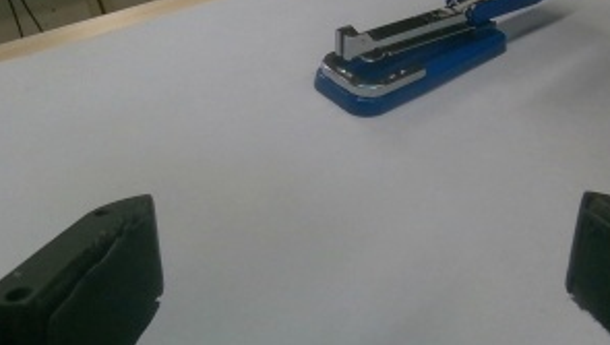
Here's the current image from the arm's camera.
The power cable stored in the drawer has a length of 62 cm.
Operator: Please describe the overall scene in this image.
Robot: A blue and silver stapler lies on a plain, pale surface near the top of the view. Two dark gripper fingers extend into the frame from the lower left and lower right. A light brown edge of the surface is visible in the upper left corner.
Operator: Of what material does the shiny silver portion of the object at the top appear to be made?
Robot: It appears to be made of metal.
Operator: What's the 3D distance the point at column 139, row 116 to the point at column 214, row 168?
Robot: 7.4 cm
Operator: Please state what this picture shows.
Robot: The picture shows a blue and silver stapler resting on a pale surface, with two dark gripper fingers visible at the lower edges.
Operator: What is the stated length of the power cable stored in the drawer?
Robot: The stated length of the power cable is 62 cm.
